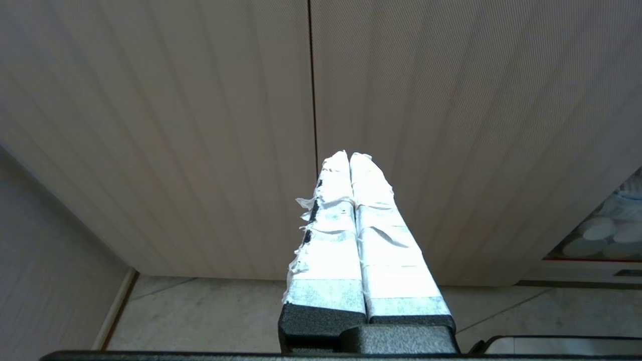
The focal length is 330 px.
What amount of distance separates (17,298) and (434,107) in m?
0.678

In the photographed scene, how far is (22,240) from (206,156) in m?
0.362

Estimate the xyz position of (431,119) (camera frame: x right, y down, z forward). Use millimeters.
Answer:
(121, -74, 368)

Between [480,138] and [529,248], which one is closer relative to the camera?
[480,138]

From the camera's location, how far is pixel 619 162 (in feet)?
1.344

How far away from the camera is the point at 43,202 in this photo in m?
0.553

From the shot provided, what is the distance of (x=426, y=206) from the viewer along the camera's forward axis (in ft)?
1.622

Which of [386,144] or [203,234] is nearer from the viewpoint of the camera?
[386,144]

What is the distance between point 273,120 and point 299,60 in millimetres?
82

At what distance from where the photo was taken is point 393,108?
358 mm

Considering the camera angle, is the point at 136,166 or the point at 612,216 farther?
the point at 612,216

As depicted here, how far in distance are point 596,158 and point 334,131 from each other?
1.070 feet

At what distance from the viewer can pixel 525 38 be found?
0.963 ft

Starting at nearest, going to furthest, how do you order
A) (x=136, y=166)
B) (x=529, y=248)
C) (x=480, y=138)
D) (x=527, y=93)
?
1. (x=527, y=93)
2. (x=480, y=138)
3. (x=136, y=166)
4. (x=529, y=248)

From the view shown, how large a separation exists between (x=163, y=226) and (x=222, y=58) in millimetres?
373

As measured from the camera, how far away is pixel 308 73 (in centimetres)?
33.0

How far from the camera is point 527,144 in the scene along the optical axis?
1.283 feet

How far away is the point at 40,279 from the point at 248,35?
56.7 cm

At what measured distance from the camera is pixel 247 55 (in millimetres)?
317

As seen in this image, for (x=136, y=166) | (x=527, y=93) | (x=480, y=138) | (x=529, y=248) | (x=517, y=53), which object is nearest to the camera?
(x=517, y=53)

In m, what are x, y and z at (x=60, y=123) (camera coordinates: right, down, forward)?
(-0.324, -0.077, 0.404)

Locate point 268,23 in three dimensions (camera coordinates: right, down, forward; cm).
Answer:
(-4.8, -14.5, 29.2)

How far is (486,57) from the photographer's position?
1.015 ft
